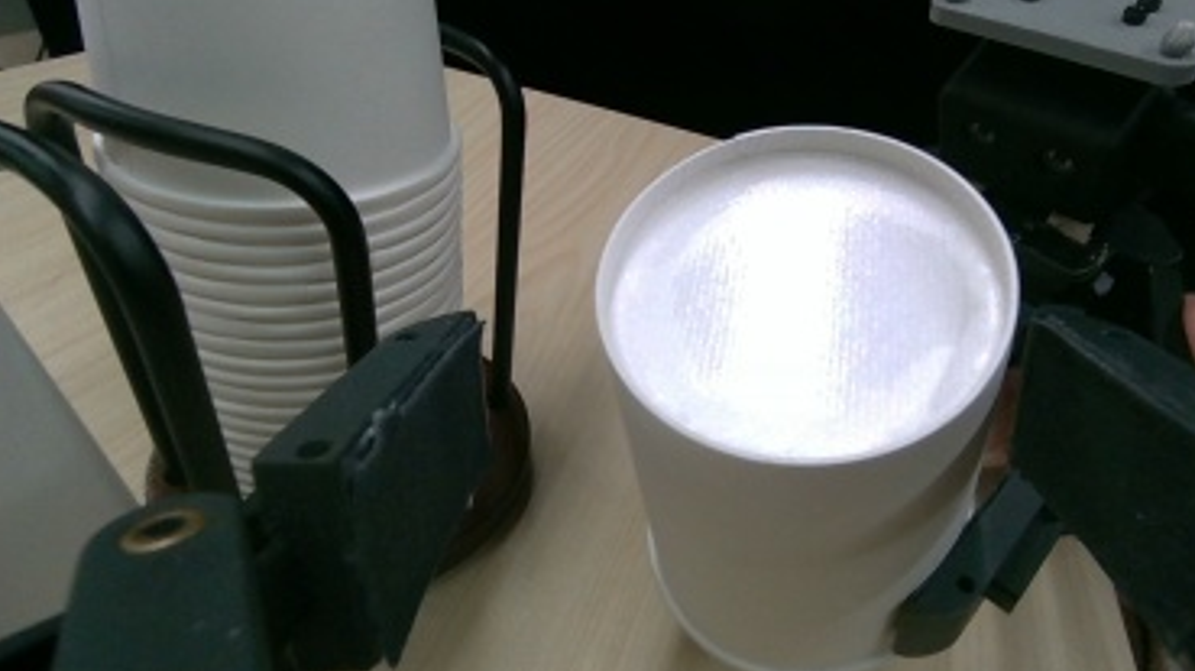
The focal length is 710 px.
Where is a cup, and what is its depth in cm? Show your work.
Position in the image: (811, 267)
Endpoints: (628, 443), (1004, 358)
Size in pixels = √((1004 - 628)² + (443 - 358)²) = 385 px
Real size ≈ 5.2 cm
Depth = focal length · real size / size in pixels = 710 · 5.2 / 385 = 9.6 cm
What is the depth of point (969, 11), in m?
0.159
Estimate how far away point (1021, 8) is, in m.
0.157
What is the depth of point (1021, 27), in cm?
15.3
